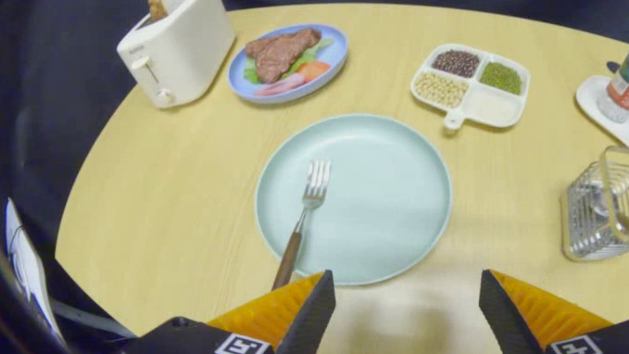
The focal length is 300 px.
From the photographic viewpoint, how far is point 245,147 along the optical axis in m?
0.402

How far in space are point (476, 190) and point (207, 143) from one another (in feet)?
1.215

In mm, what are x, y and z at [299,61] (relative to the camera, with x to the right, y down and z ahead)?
(-35, -209, 454)

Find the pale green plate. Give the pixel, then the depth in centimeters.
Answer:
(392,197), 30.3 centimeters

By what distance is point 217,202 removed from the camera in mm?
366

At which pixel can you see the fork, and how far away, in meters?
[304, 216], 0.307 meters

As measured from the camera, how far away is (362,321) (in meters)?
0.253

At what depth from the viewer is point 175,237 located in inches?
14.02

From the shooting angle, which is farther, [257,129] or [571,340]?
[257,129]

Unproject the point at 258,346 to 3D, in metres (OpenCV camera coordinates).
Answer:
(-0.025, 0.064, 0.083)

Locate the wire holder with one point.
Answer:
(614, 205)

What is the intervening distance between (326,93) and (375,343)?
0.372 m

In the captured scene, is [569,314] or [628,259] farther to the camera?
[628,259]

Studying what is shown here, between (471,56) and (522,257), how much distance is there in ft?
1.167

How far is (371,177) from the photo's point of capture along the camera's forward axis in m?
0.322

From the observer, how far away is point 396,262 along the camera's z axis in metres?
0.260

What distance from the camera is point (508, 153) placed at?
295mm

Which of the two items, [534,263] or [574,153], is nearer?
[534,263]

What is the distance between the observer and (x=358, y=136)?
0.351 m

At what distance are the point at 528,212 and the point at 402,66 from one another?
0.315 metres
